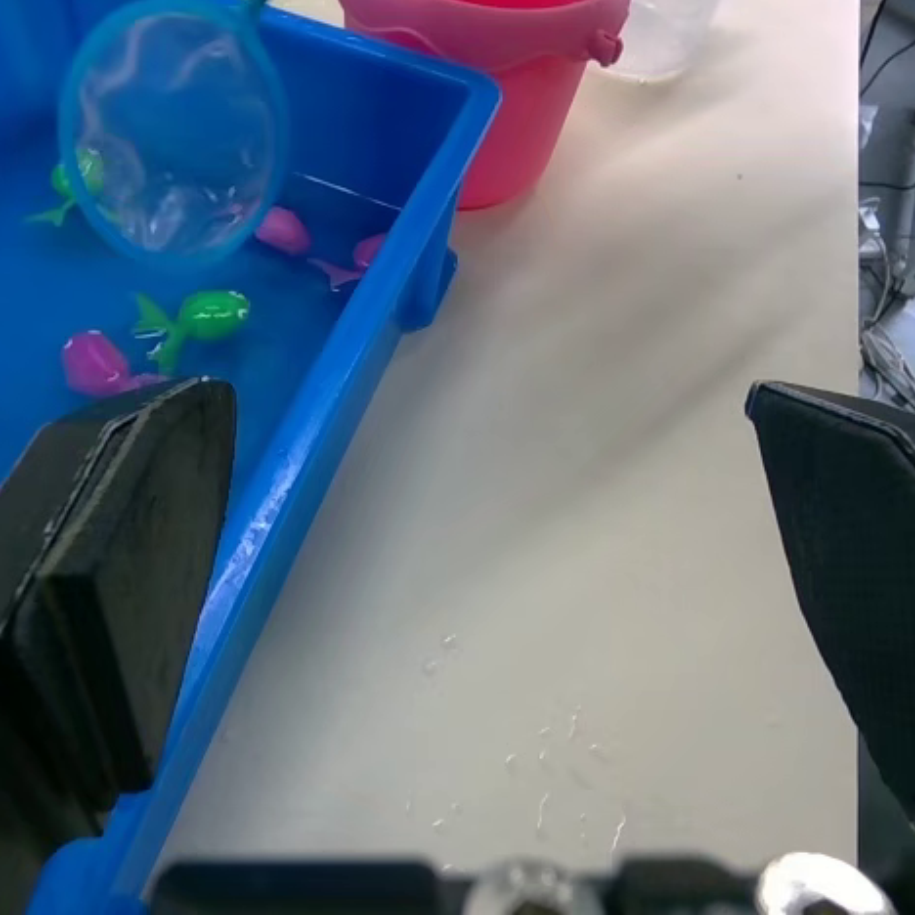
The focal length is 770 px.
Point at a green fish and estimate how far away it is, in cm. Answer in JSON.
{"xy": [210, 317], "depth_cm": 24.7}
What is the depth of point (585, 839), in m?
0.216
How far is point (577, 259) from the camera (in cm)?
34.0
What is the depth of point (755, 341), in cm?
32.8
